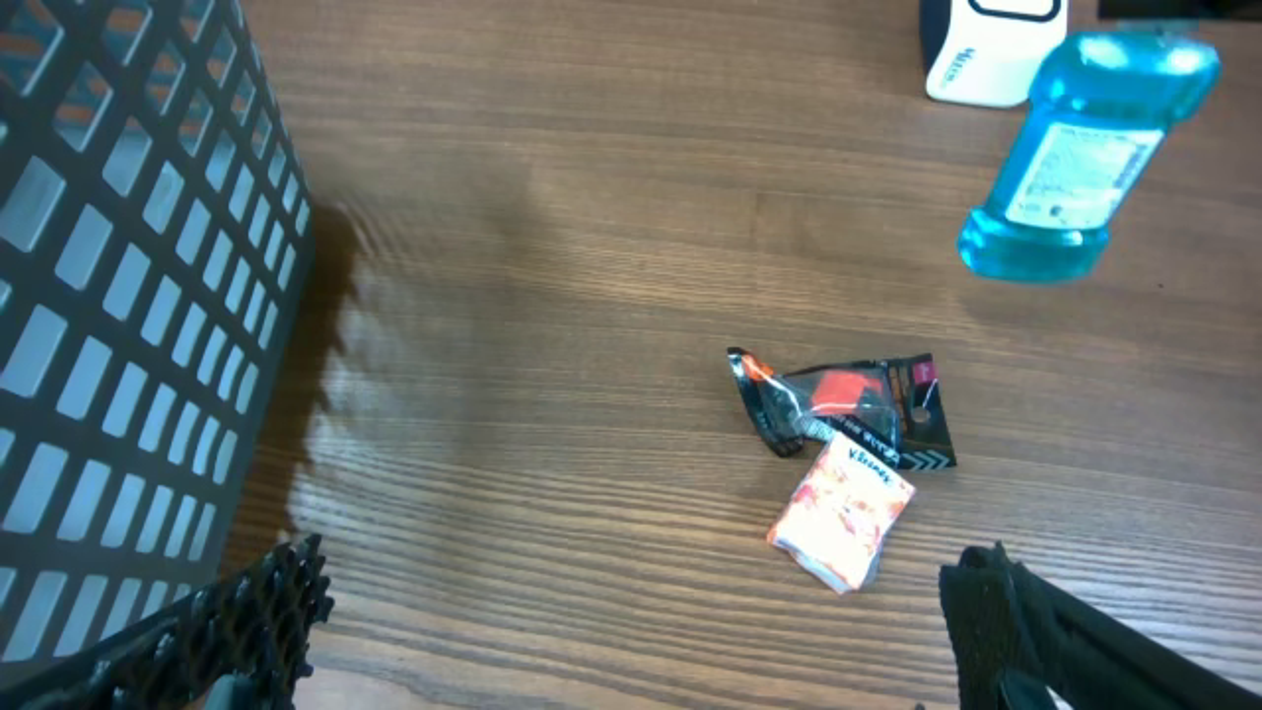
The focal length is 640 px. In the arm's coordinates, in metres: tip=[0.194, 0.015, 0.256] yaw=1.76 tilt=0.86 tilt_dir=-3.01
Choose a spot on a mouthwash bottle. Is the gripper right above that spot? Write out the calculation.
Mouthwash bottle: at (1124, 81)
Where the gripper would land: (593, 616)
Error right in the picture ≈ 0.233 m
Error up in the picture ≈ 0.225 m
Picture right, in the arm's axes = (cos(yaw), sin(yaw)) = (cos(1.76), sin(1.76)) = (-0.188, 0.982)
Picture up, in the arm's axes = (-sin(yaw), cos(yaw)) = (-0.982, -0.188)
Move = error right * picture right + error up * picture up = 0.233 * (-0.188, 0.982) + 0.225 * (-0.982, -0.188) = (-0.265, 0.187) m
New position = tip + move = (0.194, 0.015) + (-0.265, 0.187) = (-0.071, 0.202) m
Length of the move = sqrt((-0.265)^2 + 0.187^2) = 0.324 m
Lined up (within 0.02 m)? 0.324 >= 0.02, so no
